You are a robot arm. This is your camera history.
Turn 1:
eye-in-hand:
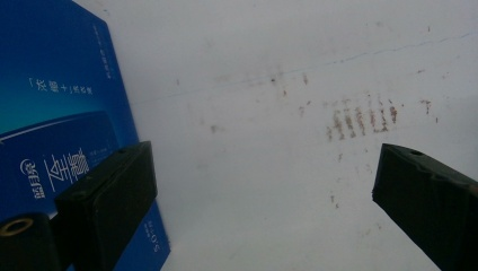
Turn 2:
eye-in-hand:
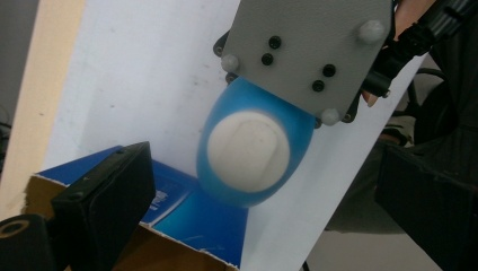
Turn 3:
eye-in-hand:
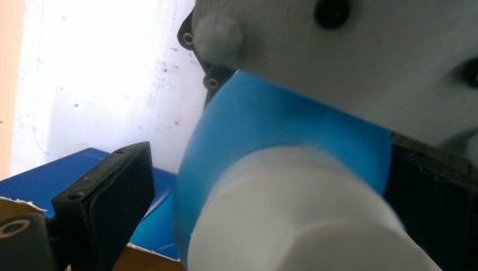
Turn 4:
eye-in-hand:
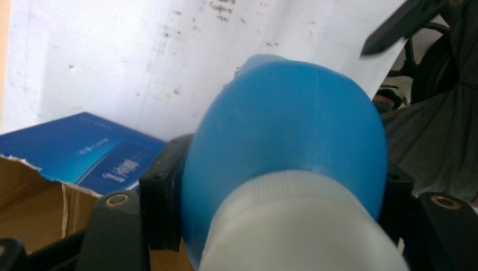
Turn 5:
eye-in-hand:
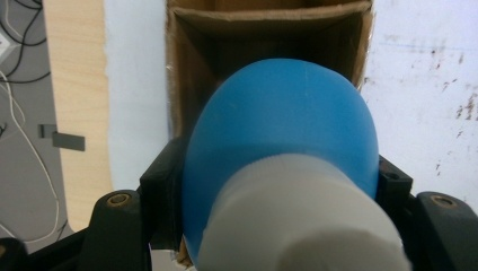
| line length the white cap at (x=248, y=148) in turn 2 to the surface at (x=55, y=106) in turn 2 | 46.6 centimetres. |
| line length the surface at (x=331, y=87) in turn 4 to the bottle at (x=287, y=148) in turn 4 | 2.7 centimetres. |
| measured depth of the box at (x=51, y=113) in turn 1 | 14.4 centimetres. |
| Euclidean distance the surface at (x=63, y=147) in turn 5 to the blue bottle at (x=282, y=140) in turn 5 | 37.4 centimetres. |
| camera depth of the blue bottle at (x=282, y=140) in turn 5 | 7.2 centimetres. |
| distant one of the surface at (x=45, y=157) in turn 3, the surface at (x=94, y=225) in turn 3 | The surface at (x=45, y=157) in turn 3. |
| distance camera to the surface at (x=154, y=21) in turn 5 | 28.3 centimetres. |
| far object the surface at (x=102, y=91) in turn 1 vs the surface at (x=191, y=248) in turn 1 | The surface at (x=191, y=248) in turn 1. |
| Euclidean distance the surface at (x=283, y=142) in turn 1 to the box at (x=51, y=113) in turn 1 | 19.0 centimetres. |
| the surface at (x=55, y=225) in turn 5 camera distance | 113.9 centimetres. |
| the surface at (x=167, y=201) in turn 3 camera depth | 30.4 centimetres. |
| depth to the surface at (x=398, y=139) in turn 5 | 29.4 centimetres. |
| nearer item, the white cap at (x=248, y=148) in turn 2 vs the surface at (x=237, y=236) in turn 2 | The white cap at (x=248, y=148) in turn 2. |
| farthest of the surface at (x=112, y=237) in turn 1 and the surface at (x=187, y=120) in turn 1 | The surface at (x=187, y=120) in turn 1. |
